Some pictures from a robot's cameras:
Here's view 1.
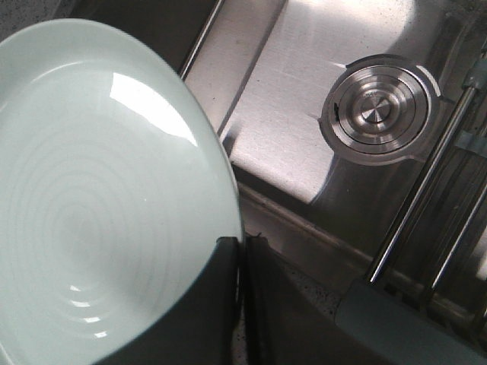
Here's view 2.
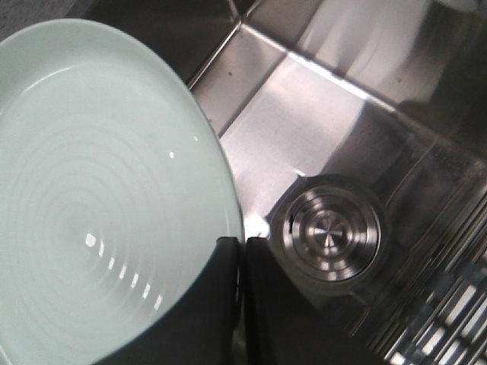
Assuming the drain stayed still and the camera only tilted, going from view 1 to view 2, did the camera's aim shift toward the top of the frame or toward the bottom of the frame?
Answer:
Toward the top of the frame.
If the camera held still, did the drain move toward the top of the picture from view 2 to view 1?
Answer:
Yes.
